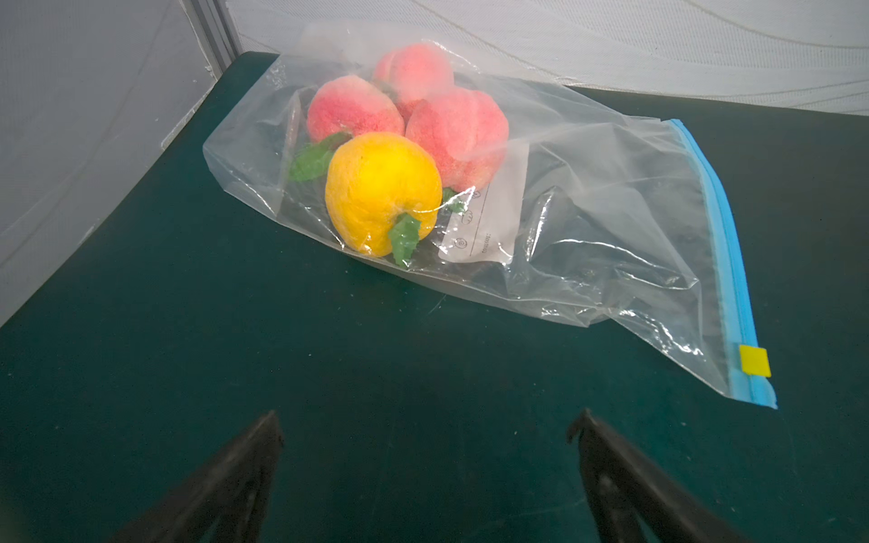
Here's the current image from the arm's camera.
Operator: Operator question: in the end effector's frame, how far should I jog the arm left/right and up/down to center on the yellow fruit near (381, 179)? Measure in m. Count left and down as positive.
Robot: [+0.028, -0.050]
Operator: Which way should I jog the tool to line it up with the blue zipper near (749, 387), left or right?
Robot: right
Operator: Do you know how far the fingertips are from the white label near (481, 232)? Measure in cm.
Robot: 14.1
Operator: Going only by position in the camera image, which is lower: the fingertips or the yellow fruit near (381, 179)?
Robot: the fingertips
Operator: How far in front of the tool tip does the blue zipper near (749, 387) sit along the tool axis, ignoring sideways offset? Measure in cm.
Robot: 4.1
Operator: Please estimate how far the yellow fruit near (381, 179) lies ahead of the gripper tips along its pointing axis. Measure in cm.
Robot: 11.1
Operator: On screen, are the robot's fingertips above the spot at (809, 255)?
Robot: no
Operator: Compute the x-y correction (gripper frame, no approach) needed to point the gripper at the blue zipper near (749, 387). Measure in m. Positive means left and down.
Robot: [-0.151, +0.026]
